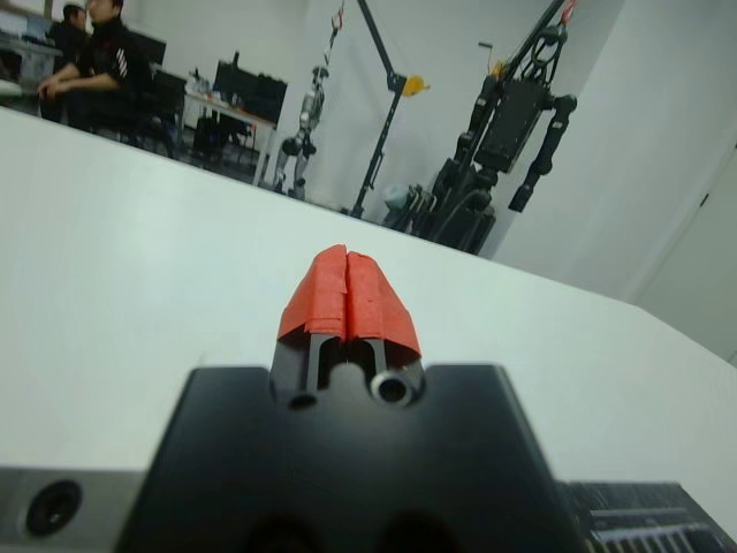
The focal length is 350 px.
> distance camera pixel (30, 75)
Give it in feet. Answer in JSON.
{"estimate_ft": 6.5}
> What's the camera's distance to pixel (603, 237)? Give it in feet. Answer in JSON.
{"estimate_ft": 8.0}
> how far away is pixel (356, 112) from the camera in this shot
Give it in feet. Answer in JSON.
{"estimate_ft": 8.8}
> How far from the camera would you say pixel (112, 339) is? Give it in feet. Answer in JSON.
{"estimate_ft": 0.6}
